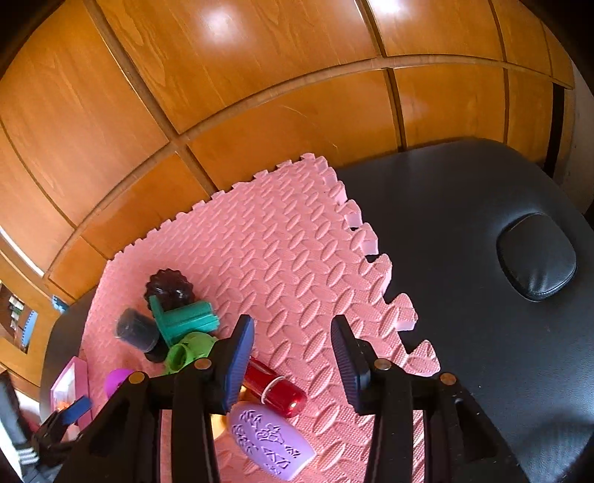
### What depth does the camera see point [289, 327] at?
approx. 19.7 cm

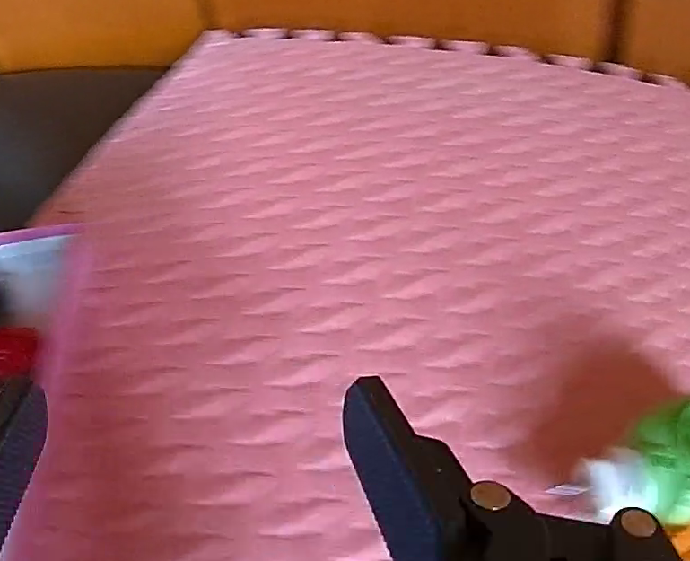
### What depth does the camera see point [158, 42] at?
approx. 52.0 cm

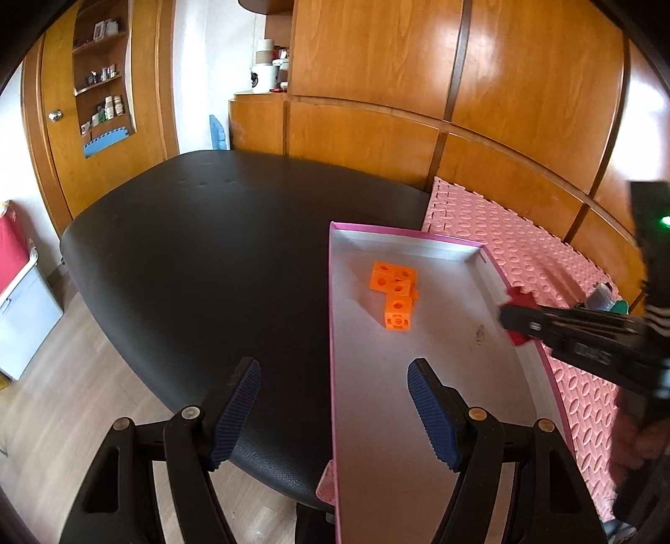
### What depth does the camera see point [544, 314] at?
approx. 12.6 cm

